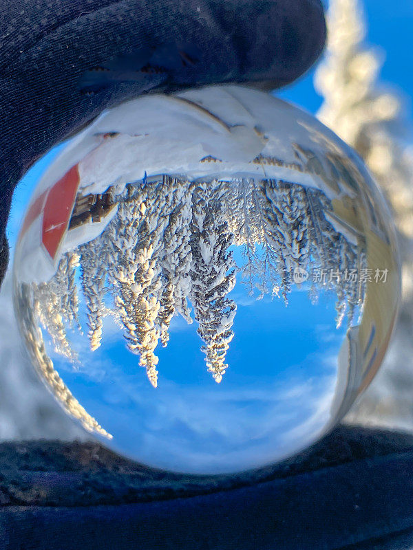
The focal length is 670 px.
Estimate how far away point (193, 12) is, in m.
0.140
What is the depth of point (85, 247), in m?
0.129
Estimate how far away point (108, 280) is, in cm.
12.6
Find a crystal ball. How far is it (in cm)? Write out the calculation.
Position in the image: (206, 280)
Edges: (198, 88), (215, 473)
Size in the image = sqrt((215 - 198)^2 + (473 - 88)^2) = 385 px
Real size: about 7.5 cm
Distance = focal length * real size / size in the image = 670 * 7.5 / 385 = 13.1 cm
